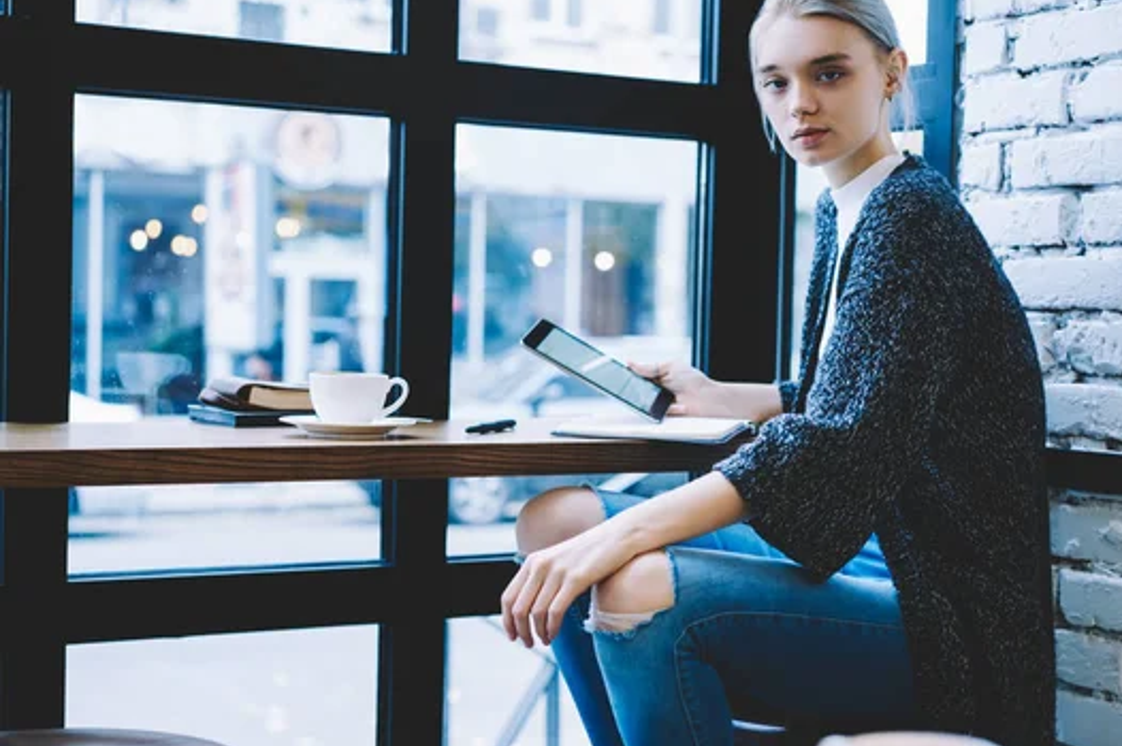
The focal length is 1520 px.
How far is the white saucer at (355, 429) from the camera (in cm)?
169.9
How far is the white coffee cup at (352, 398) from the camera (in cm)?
170.9
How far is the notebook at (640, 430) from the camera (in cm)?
183.0
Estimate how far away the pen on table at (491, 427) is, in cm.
184.2
